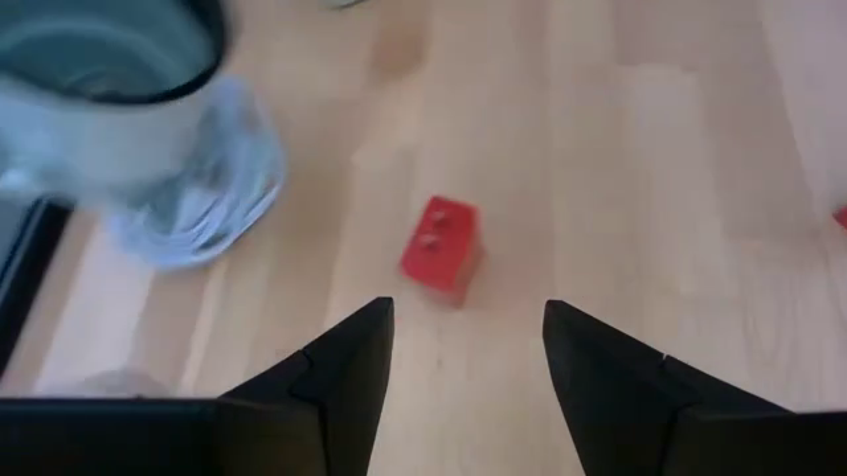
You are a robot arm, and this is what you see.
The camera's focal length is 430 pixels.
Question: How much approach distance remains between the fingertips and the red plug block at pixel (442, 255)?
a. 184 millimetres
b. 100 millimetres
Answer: b

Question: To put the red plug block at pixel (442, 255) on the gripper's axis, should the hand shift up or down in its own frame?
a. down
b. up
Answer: a

